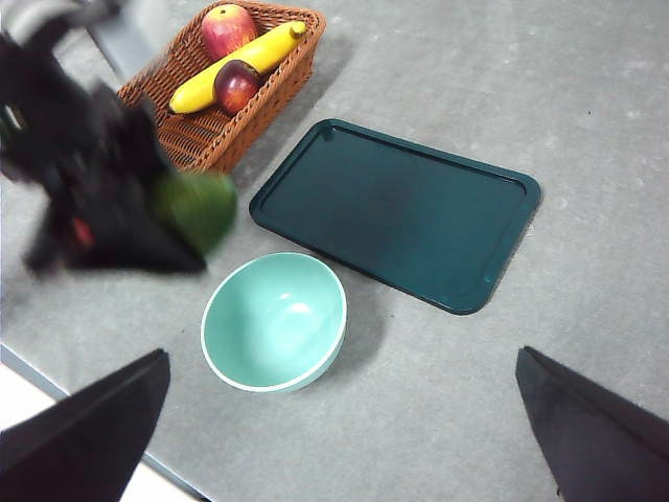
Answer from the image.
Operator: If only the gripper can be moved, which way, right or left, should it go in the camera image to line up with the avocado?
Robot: left
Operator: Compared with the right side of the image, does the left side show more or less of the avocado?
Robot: more
